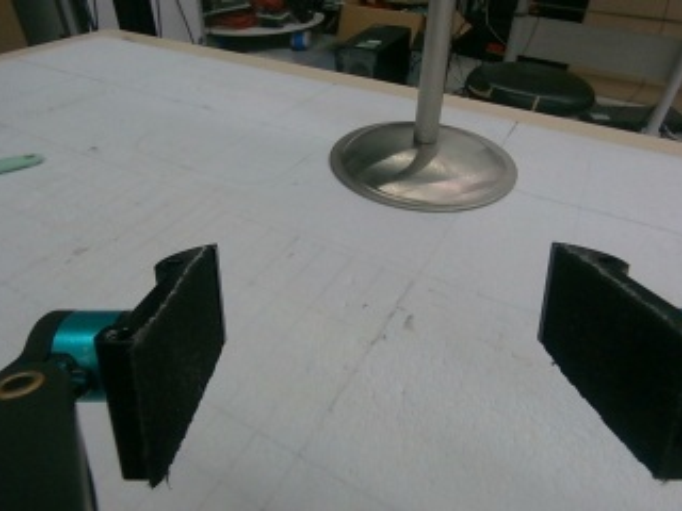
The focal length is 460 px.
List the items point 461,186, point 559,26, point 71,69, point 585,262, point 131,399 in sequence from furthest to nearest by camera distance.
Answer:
point 559,26, point 71,69, point 461,186, point 585,262, point 131,399

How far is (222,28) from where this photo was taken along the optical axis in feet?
8.851

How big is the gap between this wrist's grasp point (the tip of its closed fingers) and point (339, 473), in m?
0.101

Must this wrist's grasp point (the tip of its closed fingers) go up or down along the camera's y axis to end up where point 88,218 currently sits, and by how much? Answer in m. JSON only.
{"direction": "up", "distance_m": 0.031}

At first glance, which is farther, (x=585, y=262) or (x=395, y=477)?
(x=395, y=477)

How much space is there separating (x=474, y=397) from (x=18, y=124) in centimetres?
45.1

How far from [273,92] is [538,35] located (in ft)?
5.499

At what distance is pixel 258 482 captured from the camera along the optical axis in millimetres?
173

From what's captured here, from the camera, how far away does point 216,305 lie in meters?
0.101

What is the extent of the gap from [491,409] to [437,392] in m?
0.023

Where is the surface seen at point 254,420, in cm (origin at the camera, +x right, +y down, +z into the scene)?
(-3.6, 6.9, 19.3)

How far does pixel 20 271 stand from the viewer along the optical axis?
0.261 meters

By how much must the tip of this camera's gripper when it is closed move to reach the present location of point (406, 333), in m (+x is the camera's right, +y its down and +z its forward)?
(0.025, 0.033, 0.121)

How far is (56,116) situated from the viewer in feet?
1.427

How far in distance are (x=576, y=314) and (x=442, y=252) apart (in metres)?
0.195

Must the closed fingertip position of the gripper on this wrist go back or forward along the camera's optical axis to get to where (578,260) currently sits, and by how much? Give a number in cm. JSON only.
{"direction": "back", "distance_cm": 2.1}

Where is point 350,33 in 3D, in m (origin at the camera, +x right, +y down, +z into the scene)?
(0.053, -1.271, 2.631)

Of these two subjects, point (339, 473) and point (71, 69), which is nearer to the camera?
point (339, 473)

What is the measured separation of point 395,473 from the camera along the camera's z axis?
0.177 meters

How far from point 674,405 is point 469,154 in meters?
0.318

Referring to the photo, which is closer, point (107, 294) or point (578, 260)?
point (578, 260)

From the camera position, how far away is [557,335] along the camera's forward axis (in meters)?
0.099

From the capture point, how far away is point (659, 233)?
30.8 cm

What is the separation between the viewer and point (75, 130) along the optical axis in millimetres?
408

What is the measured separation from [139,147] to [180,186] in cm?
7.8

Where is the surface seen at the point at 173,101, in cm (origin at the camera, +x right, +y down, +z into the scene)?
(-17.0, -15.7, 46.6)

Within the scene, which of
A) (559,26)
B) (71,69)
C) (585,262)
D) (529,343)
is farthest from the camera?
(559,26)
